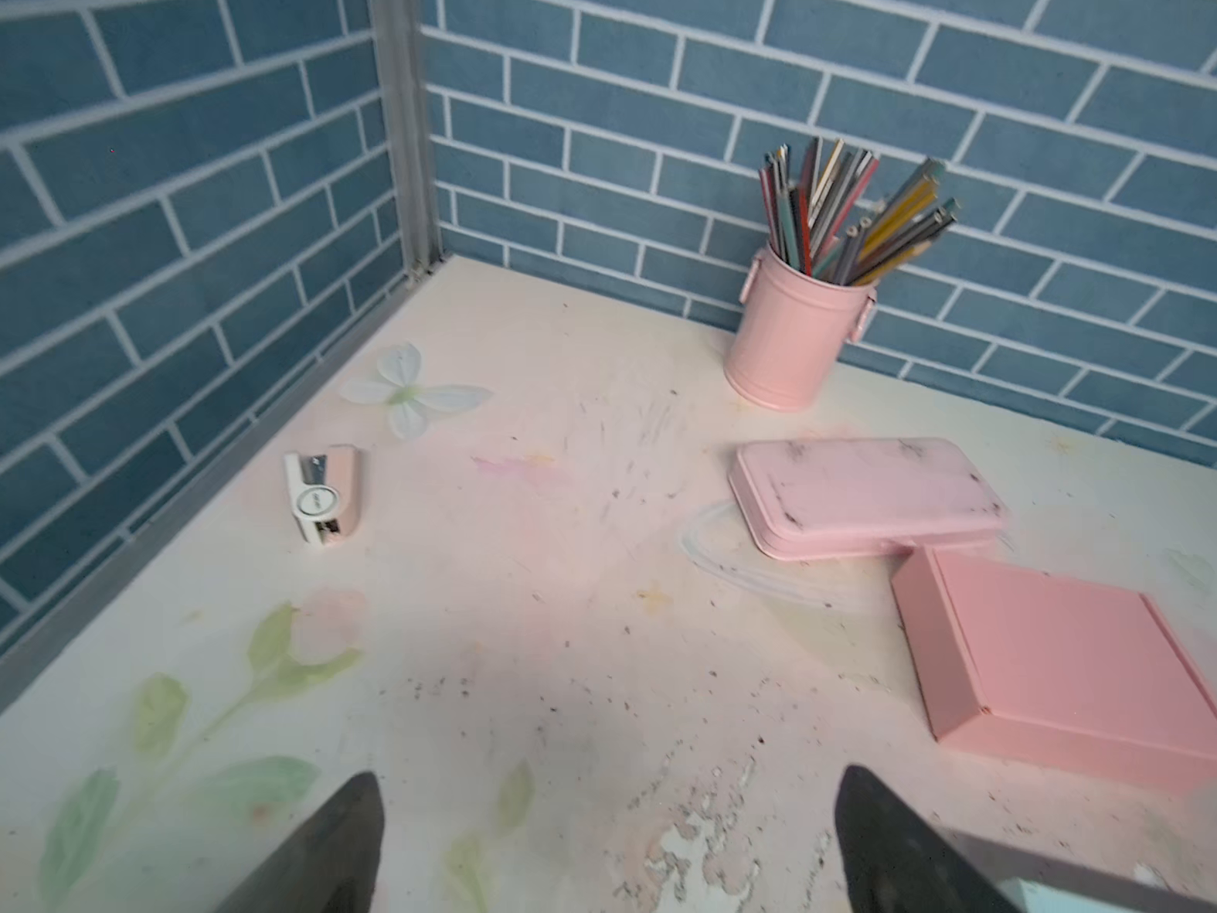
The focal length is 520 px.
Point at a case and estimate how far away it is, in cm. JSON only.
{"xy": [833, 499], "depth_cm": 37.2}
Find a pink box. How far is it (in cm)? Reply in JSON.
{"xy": [1059, 679], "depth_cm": 29.1}
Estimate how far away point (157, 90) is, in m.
0.307
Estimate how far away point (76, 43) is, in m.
0.266
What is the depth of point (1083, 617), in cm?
32.2
